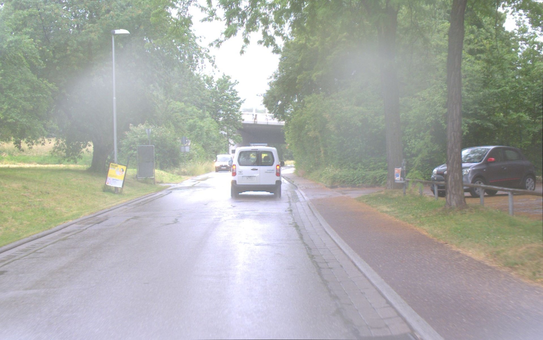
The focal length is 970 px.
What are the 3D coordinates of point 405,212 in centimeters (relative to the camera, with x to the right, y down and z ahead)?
(301, 101, 2147)

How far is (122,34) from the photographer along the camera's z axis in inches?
1462

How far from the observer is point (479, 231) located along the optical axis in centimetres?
1565

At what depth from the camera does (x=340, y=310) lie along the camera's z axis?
938cm

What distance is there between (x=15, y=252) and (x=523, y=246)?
808cm

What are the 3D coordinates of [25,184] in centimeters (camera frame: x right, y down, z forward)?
(-715, 51, 2841)

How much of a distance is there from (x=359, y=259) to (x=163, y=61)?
29820 mm

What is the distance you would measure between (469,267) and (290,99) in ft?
161

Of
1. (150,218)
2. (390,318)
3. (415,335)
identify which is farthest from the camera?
(150,218)

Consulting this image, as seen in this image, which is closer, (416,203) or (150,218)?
(150,218)

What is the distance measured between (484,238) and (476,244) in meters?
0.55

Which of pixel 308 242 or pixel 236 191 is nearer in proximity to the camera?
pixel 308 242

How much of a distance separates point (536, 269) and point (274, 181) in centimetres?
2265

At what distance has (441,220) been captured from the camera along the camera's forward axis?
17.9m

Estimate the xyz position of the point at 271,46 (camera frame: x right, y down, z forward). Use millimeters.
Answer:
(62, -4233, 34440)

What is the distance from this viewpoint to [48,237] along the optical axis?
18503mm

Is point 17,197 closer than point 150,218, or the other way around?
point 150,218

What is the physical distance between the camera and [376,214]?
22064 mm

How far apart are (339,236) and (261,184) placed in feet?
53.6

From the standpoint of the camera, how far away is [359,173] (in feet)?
136

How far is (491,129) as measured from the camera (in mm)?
40952

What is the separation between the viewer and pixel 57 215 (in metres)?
23.2

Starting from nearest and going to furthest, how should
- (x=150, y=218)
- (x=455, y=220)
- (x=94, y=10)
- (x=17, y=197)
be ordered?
1. (x=455, y=220)
2. (x=150, y=218)
3. (x=17, y=197)
4. (x=94, y=10)
